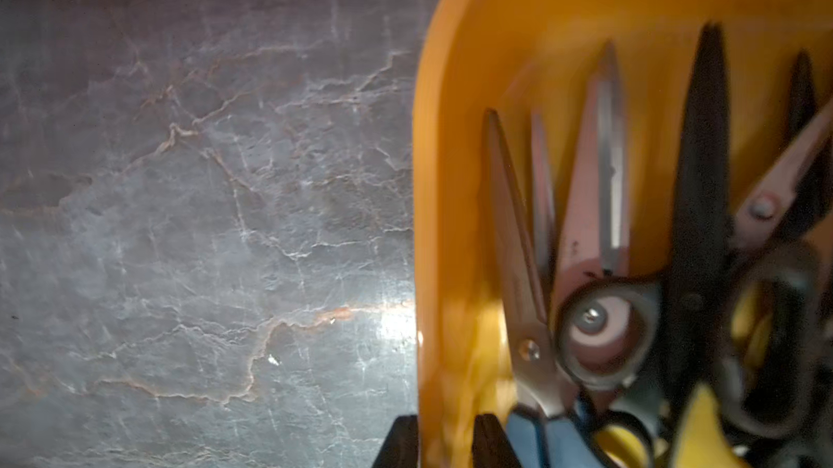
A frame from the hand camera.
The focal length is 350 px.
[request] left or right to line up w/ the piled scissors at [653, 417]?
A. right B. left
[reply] A
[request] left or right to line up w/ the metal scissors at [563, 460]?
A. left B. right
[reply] B
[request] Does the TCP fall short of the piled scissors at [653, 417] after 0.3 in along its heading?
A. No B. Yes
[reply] B
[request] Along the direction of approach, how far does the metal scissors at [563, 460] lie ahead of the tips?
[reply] 11 mm
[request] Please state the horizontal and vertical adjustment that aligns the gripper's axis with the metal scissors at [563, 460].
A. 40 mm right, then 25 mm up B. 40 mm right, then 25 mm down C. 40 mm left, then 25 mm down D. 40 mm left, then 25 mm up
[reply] B
